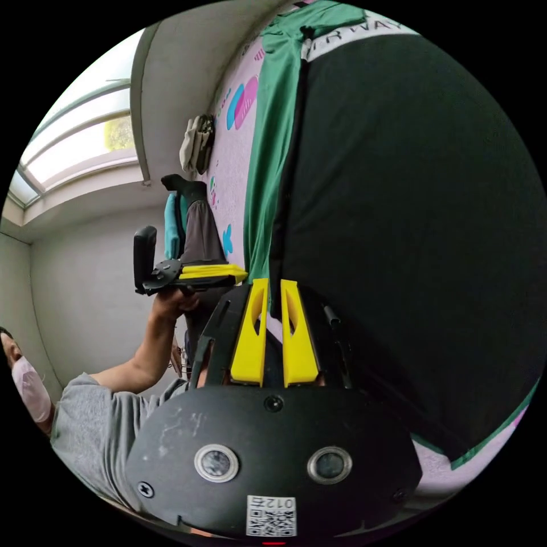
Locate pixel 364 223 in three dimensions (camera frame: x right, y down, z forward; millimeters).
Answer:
(61, -37, 95)

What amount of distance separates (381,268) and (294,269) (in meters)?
0.092

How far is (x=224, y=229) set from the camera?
0.394 meters

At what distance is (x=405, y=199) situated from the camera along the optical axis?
67mm

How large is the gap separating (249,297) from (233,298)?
1.0 cm

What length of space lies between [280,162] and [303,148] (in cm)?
3.7

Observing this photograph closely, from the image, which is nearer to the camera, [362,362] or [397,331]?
[397,331]

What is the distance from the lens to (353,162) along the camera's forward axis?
89mm

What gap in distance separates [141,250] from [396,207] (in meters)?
0.303

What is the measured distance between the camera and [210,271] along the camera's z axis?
25.8 centimetres

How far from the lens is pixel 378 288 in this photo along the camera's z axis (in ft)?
0.308

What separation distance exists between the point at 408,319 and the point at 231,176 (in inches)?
15.44

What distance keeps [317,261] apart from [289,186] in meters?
0.082

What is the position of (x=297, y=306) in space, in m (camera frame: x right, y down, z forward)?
(0.013, 0.017, 0.092)

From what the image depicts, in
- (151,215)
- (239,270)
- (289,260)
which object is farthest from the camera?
(151,215)

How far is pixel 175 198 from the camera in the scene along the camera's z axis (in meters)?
0.656

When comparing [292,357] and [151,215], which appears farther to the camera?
[151,215]

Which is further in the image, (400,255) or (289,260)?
(289,260)

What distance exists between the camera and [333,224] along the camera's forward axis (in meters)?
0.118

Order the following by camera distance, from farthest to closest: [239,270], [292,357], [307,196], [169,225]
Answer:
[169,225] → [239,270] → [307,196] → [292,357]

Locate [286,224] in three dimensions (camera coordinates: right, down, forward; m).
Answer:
(0.013, -0.059, 0.168)

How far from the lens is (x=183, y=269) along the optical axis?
255 millimetres

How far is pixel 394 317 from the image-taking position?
0.086 meters
